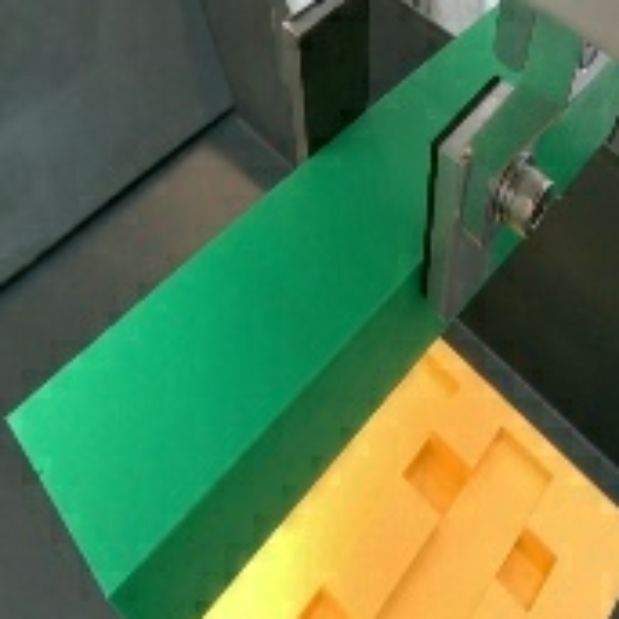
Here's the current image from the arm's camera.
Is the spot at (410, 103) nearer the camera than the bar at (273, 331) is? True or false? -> false
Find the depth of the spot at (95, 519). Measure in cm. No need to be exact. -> 10
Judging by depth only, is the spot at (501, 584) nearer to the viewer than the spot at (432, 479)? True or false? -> true
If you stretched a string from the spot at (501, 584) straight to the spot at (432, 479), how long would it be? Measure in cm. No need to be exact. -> 7
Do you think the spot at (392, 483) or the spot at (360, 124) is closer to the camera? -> spot at (360, 124)
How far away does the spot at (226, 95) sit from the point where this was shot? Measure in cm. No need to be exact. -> 58
